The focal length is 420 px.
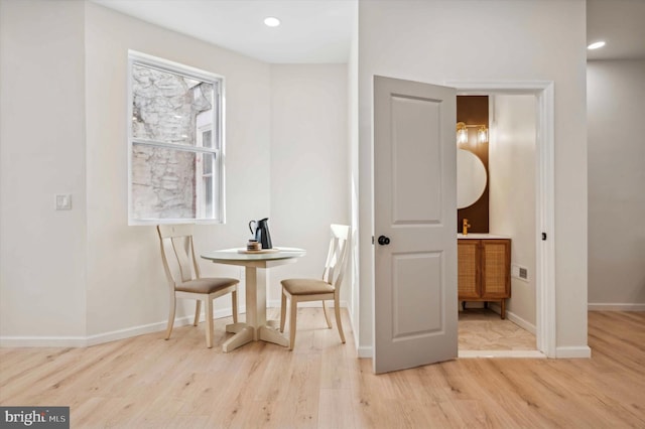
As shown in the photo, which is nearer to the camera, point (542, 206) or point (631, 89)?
point (542, 206)

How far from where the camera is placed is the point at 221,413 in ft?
7.20

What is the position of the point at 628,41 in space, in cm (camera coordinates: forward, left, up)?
(406, -295, 167)

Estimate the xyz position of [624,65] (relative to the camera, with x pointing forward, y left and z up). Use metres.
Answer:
(4.55, -3.27, 1.61)

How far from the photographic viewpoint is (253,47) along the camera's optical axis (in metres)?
4.32

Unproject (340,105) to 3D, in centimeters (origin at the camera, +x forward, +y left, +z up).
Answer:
(476, -20, 124)

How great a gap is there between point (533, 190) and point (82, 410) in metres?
3.75

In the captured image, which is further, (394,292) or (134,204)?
(134,204)

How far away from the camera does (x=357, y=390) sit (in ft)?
8.16

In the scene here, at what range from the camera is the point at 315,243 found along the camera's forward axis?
4.77m

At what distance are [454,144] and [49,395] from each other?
2.98 meters

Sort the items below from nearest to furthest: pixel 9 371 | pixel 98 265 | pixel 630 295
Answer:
pixel 9 371, pixel 98 265, pixel 630 295

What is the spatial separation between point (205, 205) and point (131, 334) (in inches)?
54.6

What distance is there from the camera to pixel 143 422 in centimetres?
210

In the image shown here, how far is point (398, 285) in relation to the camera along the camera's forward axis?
2.82m

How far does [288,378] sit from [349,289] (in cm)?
190

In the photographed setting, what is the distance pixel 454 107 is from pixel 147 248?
280cm

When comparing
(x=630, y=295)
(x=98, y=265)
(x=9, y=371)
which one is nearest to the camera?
(x=9, y=371)

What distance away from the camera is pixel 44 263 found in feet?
10.9

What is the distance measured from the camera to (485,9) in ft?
10.1

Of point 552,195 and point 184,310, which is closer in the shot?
point 552,195

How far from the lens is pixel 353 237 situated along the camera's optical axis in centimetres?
366

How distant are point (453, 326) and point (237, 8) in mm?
3050
